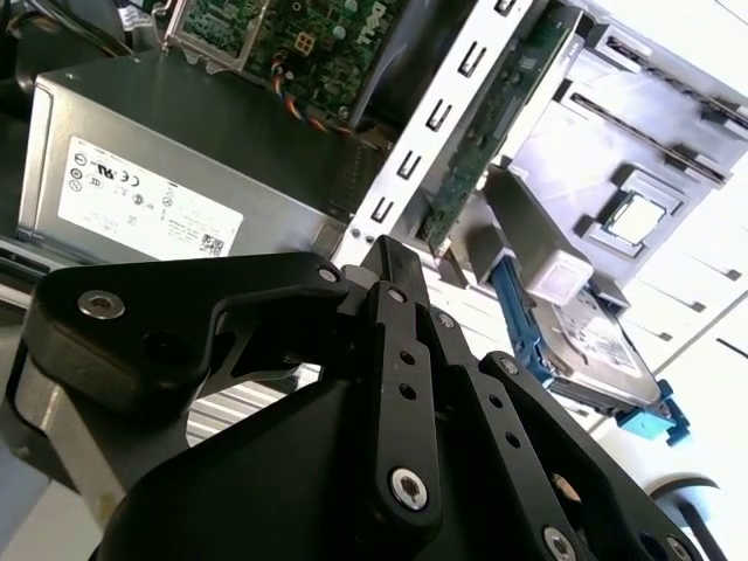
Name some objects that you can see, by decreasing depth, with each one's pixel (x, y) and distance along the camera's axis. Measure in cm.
1. black round object: [700, 492], 190.3 cm
2. silver hard drive: [586, 345], 30.6 cm
3. green circuit board: [330, 48], 29.8 cm
4. green circuit board: [520, 75], 27.1 cm

